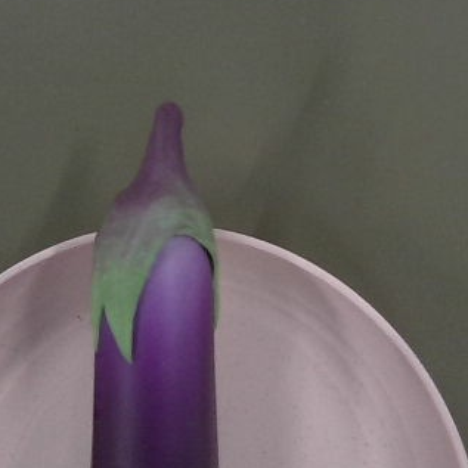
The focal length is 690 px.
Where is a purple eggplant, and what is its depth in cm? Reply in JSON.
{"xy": [155, 247], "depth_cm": 19.3}
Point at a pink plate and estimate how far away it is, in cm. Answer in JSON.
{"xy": [329, 409], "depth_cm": 23.8}
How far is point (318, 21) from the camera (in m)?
0.26
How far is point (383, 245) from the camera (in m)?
0.25
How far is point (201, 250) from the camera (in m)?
0.20
